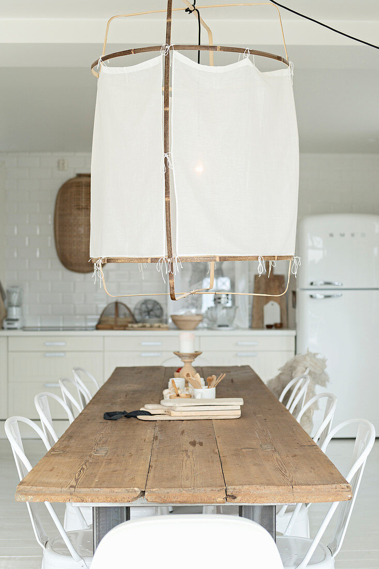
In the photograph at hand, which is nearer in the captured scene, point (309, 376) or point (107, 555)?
point (107, 555)

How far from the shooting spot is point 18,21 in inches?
117

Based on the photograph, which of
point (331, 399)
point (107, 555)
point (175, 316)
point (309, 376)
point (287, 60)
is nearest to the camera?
point (107, 555)

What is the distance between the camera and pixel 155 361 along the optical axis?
17.1ft

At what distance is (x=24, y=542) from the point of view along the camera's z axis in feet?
10.3

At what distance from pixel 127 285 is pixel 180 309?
60 centimetres

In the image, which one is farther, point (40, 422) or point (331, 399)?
point (40, 422)

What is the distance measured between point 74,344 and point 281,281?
2066 mm

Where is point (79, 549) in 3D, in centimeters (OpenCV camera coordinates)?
(-36, 87, 195)

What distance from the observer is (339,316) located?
505 cm

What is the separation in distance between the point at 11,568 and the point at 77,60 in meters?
2.59

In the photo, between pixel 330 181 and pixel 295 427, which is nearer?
pixel 295 427

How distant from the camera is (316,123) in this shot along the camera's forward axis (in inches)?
188

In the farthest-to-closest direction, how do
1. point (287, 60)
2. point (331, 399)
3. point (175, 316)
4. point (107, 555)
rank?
1. point (175, 316)
2. point (331, 399)
3. point (287, 60)
4. point (107, 555)

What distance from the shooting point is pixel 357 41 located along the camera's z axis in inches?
116

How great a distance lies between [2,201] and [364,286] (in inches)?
139

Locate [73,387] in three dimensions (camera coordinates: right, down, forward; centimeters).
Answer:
(-100, 89, 512)

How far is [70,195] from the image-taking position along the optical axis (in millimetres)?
5719

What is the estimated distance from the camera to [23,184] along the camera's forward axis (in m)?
5.81

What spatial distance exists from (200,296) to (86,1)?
3.36 meters

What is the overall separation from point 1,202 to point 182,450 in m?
4.54

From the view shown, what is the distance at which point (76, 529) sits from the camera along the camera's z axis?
2.45 meters

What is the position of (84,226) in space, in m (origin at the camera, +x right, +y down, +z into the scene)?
(-1.02, -0.56, 5.75)
